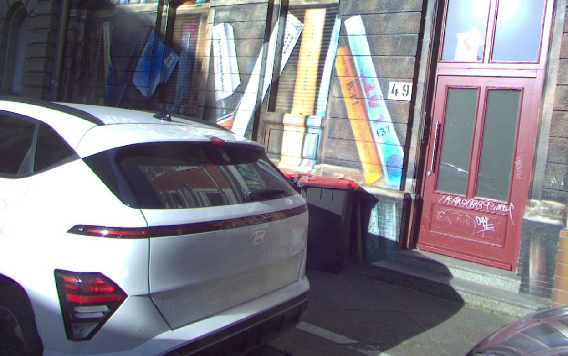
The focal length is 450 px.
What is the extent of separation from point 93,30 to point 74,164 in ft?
28.6

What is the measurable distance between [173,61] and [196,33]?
0.71 metres

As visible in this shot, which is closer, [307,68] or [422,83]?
[422,83]

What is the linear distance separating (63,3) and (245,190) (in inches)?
368

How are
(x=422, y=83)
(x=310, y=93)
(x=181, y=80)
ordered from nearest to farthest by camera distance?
(x=422, y=83) → (x=310, y=93) → (x=181, y=80)

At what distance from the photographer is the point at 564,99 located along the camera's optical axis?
4449 mm

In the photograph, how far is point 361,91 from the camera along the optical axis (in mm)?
5809

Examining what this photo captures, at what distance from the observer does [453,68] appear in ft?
17.7

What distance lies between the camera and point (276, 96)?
7.00m

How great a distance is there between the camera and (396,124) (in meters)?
5.56

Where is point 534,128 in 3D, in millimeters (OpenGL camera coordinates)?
(2851, 542, -4866)

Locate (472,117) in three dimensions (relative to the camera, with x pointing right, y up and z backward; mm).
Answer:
(2330, 724, -5358)

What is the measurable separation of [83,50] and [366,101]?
698 centimetres

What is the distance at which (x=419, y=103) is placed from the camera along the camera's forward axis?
5.49m

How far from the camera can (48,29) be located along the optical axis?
32.9 feet

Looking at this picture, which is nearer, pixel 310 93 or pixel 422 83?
pixel 422 83

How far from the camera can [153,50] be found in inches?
330

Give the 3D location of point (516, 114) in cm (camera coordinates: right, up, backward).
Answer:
(272, 71, -502)

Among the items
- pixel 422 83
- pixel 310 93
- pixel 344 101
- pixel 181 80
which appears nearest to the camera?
pixel 422 83

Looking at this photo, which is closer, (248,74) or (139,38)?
(248,74)

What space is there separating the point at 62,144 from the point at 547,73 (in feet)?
15.4

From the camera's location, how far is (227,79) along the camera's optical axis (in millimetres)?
7276

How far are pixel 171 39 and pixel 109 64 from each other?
5.03 feet
